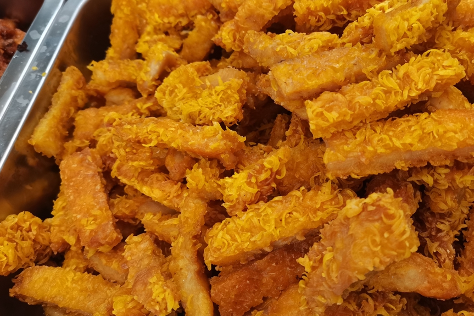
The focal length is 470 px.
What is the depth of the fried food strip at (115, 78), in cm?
35.0
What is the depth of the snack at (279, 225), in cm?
22.8
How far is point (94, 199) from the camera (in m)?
0.260
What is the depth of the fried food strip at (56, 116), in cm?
33.9
